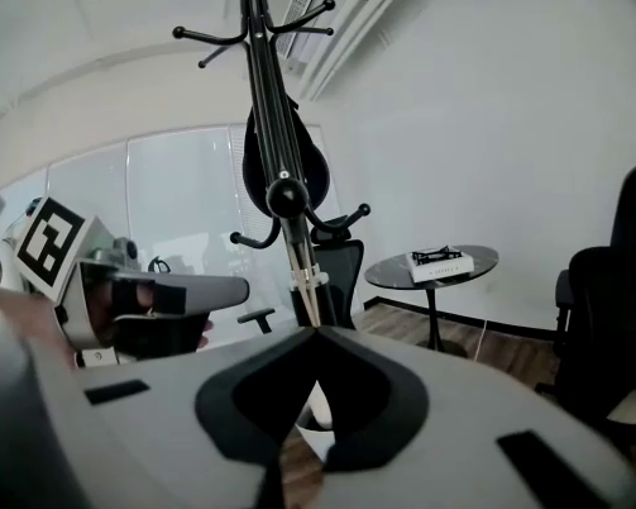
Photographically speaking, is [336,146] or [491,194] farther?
[336,146]

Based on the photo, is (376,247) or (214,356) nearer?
(214,356)

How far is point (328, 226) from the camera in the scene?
0.835 feet

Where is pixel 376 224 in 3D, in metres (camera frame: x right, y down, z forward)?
(0.640, -0.319, 2.024)

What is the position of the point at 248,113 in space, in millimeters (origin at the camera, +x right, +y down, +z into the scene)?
(-760, -1514, 1664)

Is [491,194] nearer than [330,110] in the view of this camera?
Yes

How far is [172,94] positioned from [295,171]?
2.45m

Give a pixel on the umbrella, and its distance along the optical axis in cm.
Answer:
(272, 157), 20.2 cm

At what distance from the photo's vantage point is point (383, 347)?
0.08 m

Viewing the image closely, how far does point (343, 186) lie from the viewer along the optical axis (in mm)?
2158

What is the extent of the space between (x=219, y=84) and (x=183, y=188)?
50.57 inches

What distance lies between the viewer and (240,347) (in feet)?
0.27

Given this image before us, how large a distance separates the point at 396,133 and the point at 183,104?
2.20 meters

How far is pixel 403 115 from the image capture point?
1344 mm

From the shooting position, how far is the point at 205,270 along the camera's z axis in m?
1.60

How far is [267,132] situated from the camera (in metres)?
0.20

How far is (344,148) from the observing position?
2171 mm

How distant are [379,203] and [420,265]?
127.2 centimetres
